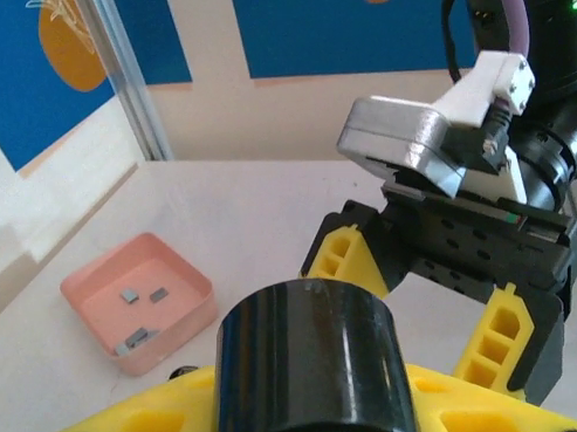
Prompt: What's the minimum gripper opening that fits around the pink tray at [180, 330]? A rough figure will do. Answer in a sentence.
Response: Measured across, the pink tray at [180, 330] comes to 14 centimetres.

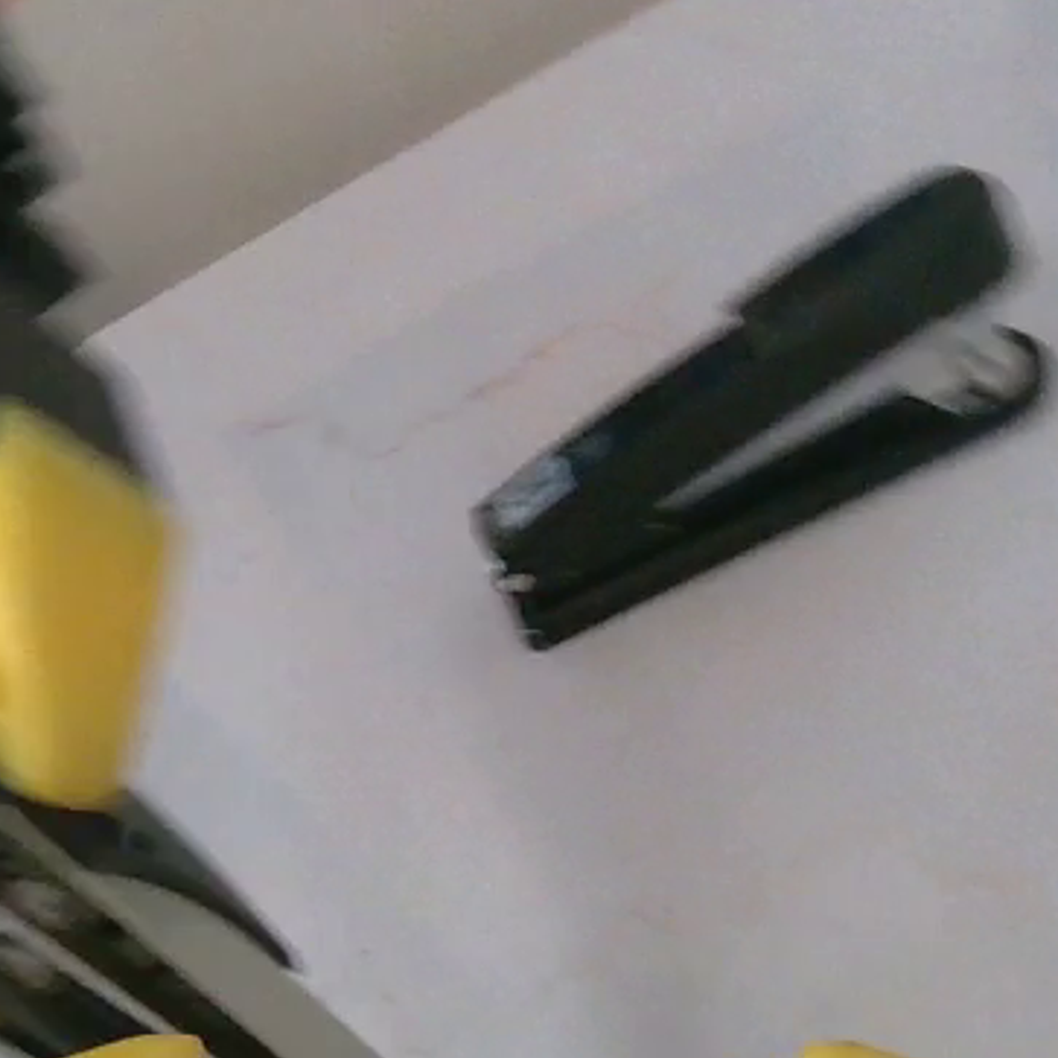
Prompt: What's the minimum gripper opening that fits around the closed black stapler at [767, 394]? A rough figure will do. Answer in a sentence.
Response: Measured across, the closed black stapler at [767, 394] comes to 5 centimetres.

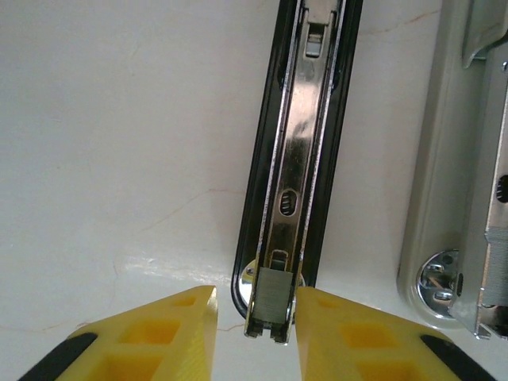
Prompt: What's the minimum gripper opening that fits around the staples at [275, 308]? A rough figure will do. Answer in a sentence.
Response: Measured across, the staples at [275, 308] comes to 1 centimetre.

